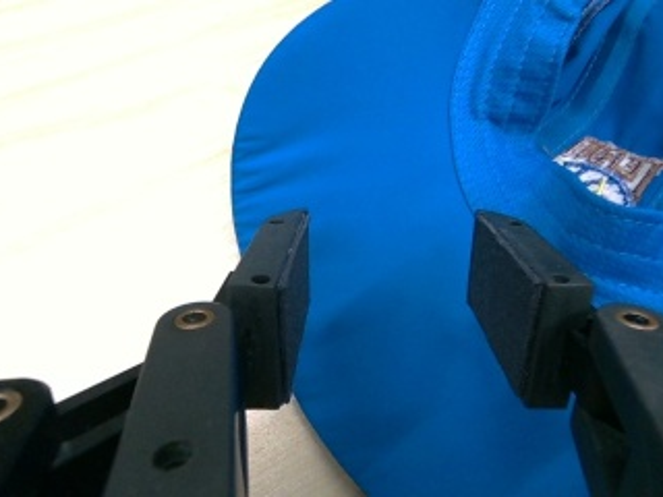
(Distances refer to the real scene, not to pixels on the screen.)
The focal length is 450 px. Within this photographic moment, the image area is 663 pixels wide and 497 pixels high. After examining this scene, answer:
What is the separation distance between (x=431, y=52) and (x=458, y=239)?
0.057 metres

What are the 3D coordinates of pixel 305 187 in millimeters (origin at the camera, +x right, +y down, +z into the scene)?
(-7, -17, 129)

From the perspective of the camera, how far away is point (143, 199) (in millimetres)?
150

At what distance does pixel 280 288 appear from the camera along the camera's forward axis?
76mm

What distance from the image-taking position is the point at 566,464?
9.3cm

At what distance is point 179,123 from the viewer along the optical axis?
0.546 feet

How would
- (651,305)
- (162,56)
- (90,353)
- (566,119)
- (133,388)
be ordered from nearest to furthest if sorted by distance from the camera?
(133,388)
(651,305)
(90,353)
(566,119)
(162,56)

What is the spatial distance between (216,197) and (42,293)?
5.7cm

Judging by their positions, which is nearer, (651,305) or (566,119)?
(651,305)

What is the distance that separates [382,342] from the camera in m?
0.118

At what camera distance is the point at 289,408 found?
0.115 metres

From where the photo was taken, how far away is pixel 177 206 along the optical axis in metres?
0.148

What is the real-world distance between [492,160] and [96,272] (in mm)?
124

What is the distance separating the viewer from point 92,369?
12.3cm

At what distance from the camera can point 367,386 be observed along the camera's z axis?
0.372 feet

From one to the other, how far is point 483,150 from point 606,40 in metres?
0.061

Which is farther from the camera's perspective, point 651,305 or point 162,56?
point 162,56

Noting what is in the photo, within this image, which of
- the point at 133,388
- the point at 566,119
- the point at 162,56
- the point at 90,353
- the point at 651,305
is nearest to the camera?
the point at 133,388

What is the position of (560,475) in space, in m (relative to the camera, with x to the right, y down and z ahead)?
(0.049, 0.049, 0.093)

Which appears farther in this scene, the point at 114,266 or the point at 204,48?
the point at 204,48

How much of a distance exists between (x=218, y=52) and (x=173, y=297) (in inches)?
4.20

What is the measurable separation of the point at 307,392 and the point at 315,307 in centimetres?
2.1

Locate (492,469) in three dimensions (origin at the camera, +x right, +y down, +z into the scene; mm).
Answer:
(35, 49, 96)
